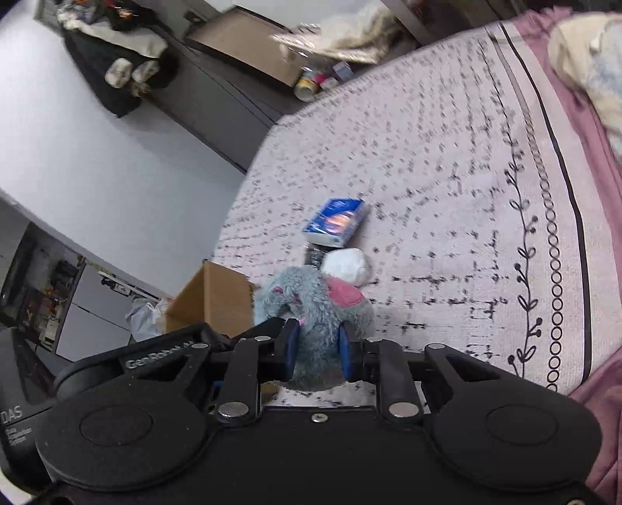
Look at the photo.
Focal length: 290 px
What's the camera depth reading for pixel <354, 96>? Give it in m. About 0.550 m from the camera.
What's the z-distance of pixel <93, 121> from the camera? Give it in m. The depth is 1.065 m.
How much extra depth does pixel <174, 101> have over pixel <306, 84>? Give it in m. Around 0.517 m deeper.
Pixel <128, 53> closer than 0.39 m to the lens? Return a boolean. False
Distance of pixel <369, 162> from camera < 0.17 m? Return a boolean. False
